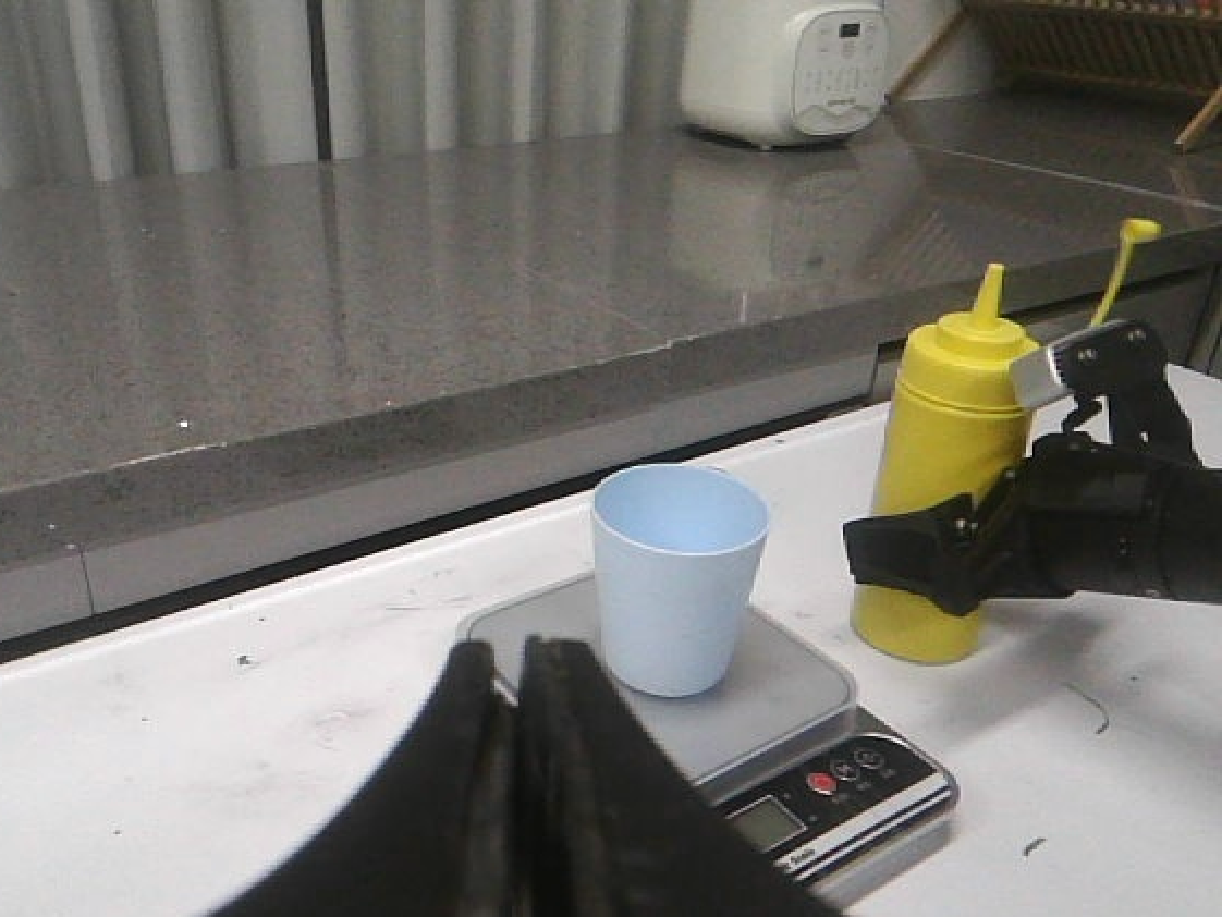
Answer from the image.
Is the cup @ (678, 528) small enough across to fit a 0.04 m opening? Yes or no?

no

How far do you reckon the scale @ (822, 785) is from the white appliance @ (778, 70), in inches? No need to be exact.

Roughly 38 in in a straight line.

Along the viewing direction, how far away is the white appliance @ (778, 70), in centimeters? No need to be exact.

Somewhere near 119 cm.

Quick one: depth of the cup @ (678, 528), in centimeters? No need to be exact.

The cup @ (678, 528) sits about 48 cm away.

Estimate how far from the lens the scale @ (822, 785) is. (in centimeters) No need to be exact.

45 cm or so.

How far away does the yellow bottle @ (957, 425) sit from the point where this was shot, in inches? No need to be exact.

Somewhere near 20 in.

